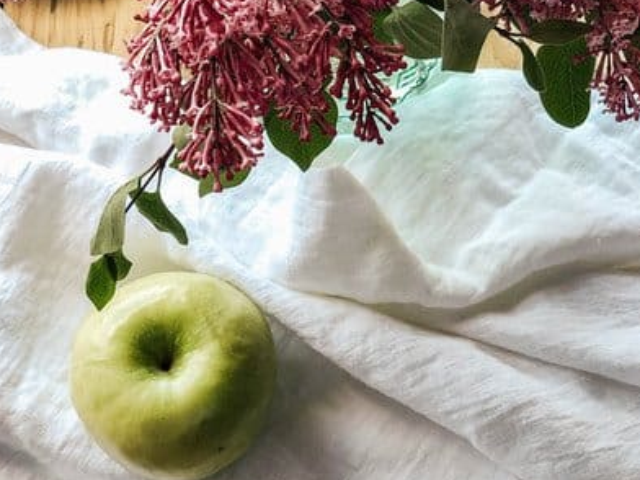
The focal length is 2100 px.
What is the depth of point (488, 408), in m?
0.800
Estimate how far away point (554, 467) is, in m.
0.797
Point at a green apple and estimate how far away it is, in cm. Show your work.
Location: (173, 376)
Endpoints: (128, 466), (222, 281)
Apparent span = √((222 - 128)² + (466 - 281)²) = 208 px
Actual span ≈ 8.0 cm
Depth = focal length · actual span / apparent span = 2100 · 8.0 / 208 = 80.8 cm
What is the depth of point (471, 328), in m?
0.804
